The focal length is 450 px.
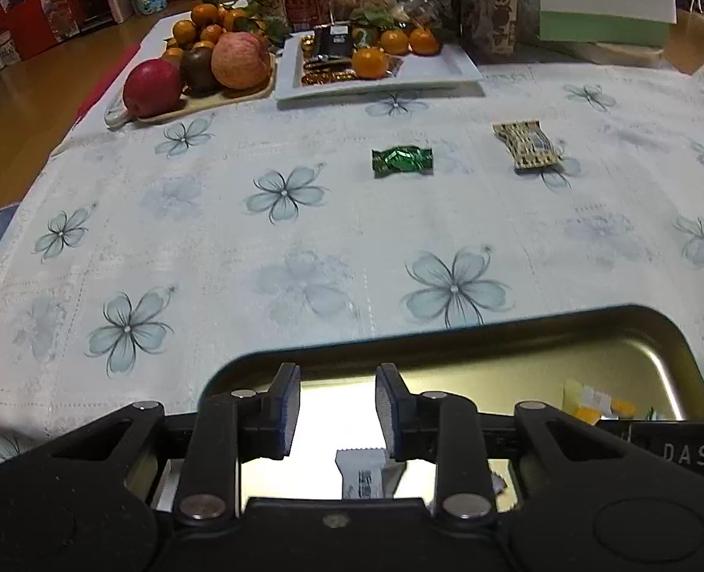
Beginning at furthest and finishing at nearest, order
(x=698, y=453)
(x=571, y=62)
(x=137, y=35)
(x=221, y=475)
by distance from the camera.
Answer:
(x=137, y=35) > (x=571, y=62) > (x=698, y=453) > (x=221, y=475)

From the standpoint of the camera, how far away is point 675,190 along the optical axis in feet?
1.176

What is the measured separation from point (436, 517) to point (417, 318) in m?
0.250

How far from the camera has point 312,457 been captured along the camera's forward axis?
0.816ft

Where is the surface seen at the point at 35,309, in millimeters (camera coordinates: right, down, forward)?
(-295, 25, 345)

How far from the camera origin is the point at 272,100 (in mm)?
505

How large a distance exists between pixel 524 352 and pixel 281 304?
17.4cm

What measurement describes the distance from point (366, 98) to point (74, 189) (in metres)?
0.367

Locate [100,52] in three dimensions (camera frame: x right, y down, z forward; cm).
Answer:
(-122.3, -113.5, 172.2)

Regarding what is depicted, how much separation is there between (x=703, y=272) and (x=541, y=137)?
0.663 ft

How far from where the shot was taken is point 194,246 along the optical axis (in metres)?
0.371

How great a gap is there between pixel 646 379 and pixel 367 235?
240mm

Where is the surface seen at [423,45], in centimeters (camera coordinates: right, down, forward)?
(9.9, -32.5, 54.3)

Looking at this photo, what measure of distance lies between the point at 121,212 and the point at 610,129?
54.2 centimetres

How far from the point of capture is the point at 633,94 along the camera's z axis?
48.0 centimetres

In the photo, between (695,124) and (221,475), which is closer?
(221,475)

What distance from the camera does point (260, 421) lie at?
10.2cm

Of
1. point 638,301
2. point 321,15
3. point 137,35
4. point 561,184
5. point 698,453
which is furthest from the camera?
point 137,35

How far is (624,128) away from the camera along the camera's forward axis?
43.0 centimetres

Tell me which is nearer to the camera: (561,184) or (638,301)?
(638,301)

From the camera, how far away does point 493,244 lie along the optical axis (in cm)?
34.1

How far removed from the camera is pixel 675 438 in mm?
108

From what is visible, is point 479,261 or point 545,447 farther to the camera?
point 479,261
